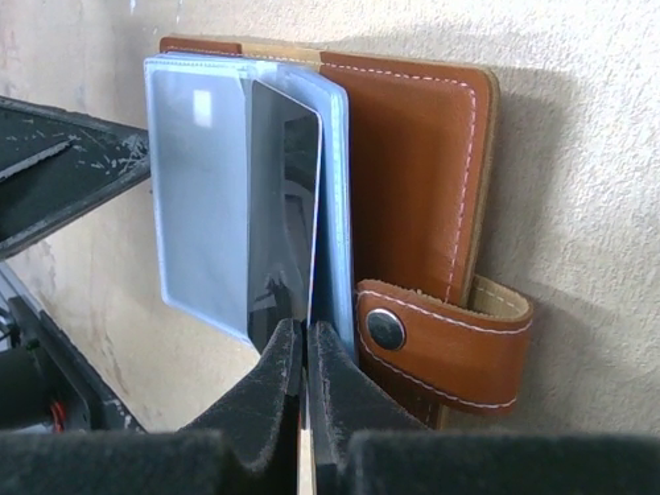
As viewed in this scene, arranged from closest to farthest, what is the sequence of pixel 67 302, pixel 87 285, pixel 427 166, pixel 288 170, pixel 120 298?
1. pixel 427 166
2. pixel 288 170
3. pixel 120 298
4. pixel 87 285
5. pixel 67 302

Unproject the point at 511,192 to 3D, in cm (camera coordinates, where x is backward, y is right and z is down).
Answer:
(-12.3, 3.8, -1.2)

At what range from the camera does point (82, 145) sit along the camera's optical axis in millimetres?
209

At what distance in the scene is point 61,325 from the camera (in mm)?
424

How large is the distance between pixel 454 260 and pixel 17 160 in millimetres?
165

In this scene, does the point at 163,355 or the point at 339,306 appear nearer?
the point at 339,306

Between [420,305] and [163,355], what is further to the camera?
[163,355]

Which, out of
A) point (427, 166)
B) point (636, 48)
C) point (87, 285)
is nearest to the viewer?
point (636, 48)

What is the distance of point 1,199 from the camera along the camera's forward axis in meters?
0.202

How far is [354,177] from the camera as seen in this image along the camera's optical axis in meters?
0.139

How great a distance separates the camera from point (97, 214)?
31.8cm

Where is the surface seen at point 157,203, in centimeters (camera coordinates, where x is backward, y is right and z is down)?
(-21.2, -6.4, -1.6)

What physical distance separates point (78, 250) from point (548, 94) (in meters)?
0.316

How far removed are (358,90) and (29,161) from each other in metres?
0.134

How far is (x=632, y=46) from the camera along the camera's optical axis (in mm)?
101

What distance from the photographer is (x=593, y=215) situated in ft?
0.363

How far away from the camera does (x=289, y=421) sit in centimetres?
8.4

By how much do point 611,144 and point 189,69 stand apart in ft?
0.416

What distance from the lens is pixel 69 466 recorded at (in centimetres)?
3.2

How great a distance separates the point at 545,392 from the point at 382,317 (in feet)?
0.130

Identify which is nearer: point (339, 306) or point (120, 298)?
point (339, 306)

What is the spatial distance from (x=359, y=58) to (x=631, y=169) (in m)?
0.063

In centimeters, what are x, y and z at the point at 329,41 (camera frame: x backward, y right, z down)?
(-15.6, 0.0, -5.5)
